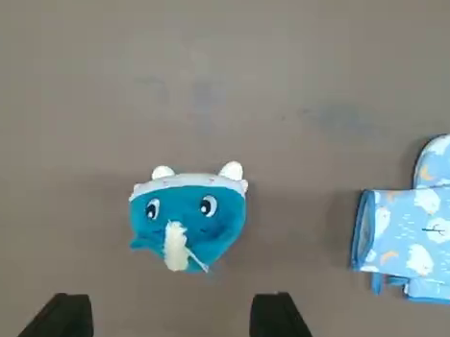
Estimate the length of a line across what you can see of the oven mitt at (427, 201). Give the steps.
Physical span ≈ 24.2 cm
Endpoints: (427, 145), (427, 300)
Span in pixels = 300 - 145 = 155 px
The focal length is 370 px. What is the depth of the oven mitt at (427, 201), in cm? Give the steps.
Depth = focal length × physical span / span in pixels = 370 × 24.2 / 155 = 57.8 cm
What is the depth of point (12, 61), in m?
0.554
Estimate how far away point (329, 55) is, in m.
0.542
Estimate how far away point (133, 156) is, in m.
0.572
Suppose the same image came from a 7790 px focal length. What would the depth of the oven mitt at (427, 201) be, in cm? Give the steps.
Depth = focal length × physical span / span in pixels = 7790 × 24.2 / 155 = 1216.2 cm
